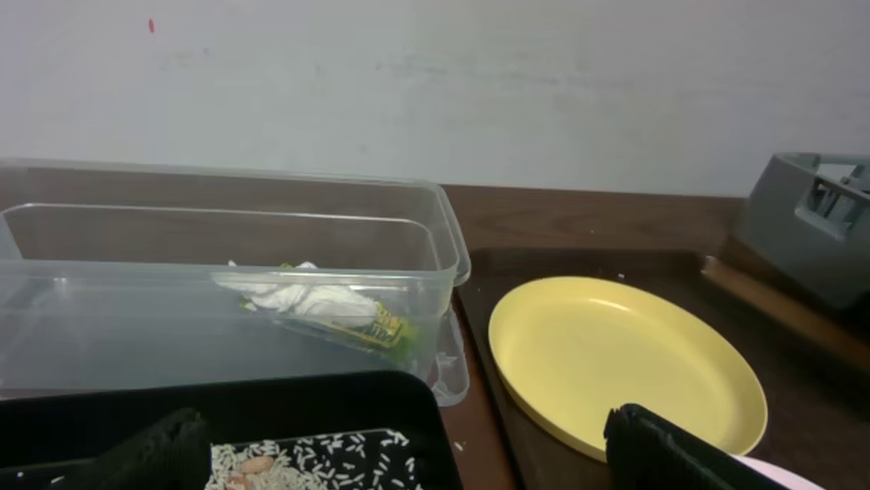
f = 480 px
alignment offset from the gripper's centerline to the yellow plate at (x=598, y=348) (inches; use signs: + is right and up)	[+6, -6]
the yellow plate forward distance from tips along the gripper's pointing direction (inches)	9
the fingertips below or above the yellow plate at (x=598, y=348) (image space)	below
